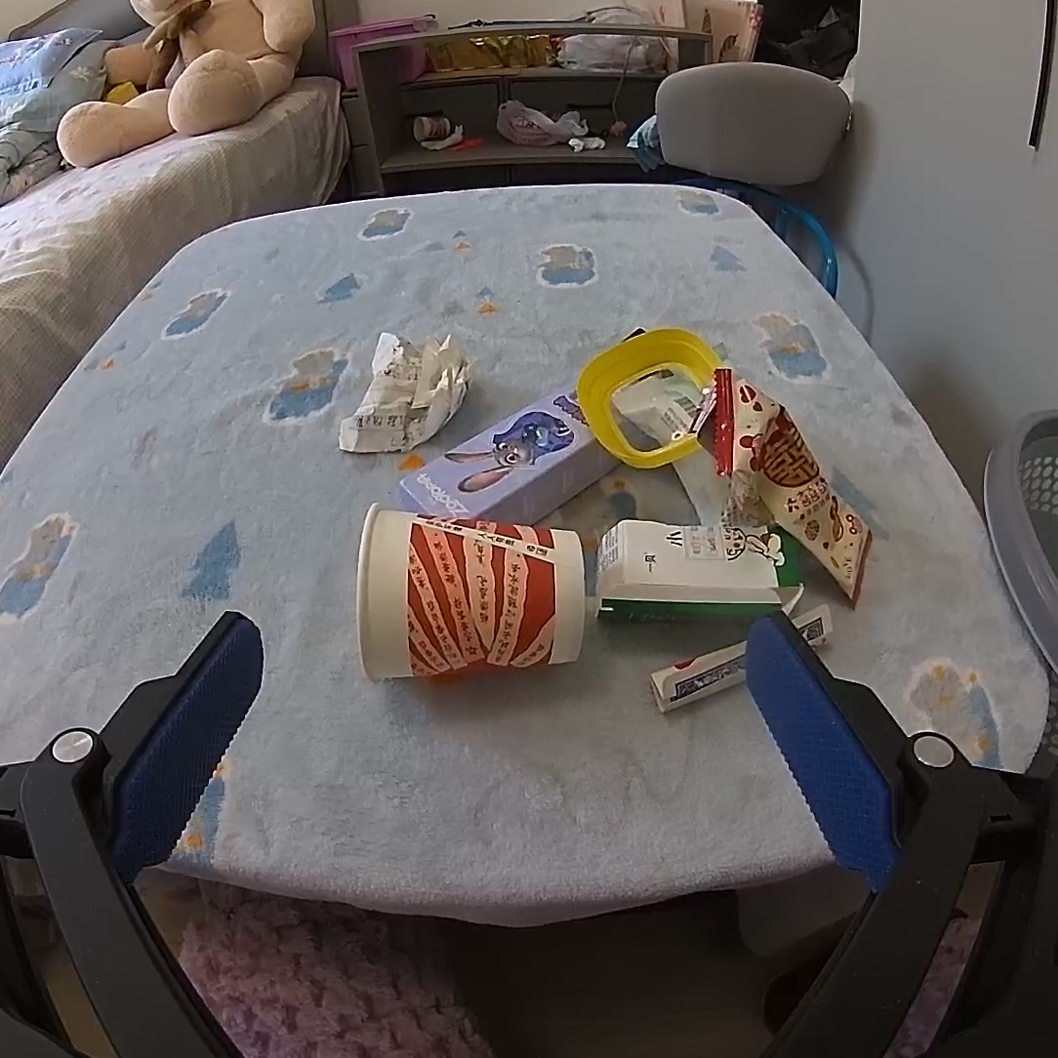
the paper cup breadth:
5.5 cm
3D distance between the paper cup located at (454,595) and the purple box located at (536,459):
10.1 cm
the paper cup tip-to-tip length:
8.0 cm
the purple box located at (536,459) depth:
28.7 cm
